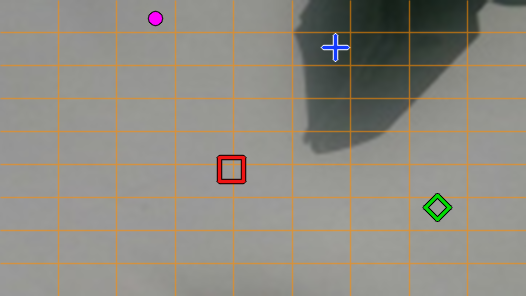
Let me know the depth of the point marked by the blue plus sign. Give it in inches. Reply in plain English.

3.4 inches from the camera.

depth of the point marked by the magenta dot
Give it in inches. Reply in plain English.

I'd estimate 6.2 inches.

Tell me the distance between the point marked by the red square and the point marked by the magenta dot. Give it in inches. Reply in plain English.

I get 2.3 inches.

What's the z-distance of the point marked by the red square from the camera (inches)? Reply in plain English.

The point marked by the red square sits about 7.8 inches away.

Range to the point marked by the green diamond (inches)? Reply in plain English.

Approximately 7.5 inches.

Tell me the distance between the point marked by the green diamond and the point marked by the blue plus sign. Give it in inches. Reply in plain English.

About 4.6 inches.

